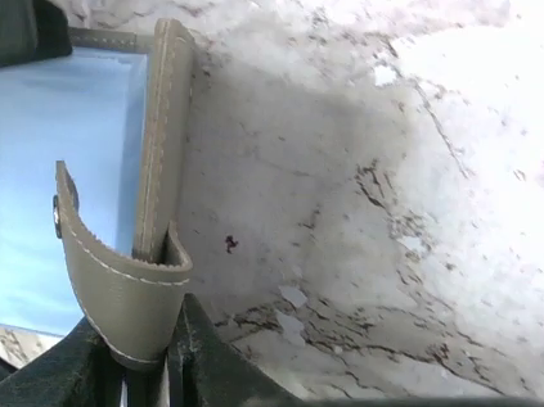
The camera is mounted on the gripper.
**Need depth of pixel (377, 57) from the camera. Answer in centimeters. Just the number.**
15.5

**I want to know how far pixel (130, 78) is from the camera. Answer in centimeters. Just the number.**
16.1

**Distance, pixel (85, 87) to pixel (130, 78) (centimeters)? Just the number.**
1.5

**Pixel (264, 117) — depth (centimeters)? Just the number.**
16.8

**what is distance of pixel (338, 84) to the camera
Answer in centimeters. Just the number.**
15.9

**What's the camera's distance to pixel (85, 87) (centimeters)? Just the number.**
16.4

**pixel (44, 236) further than 30 cm from cam
(yes/no)**
no

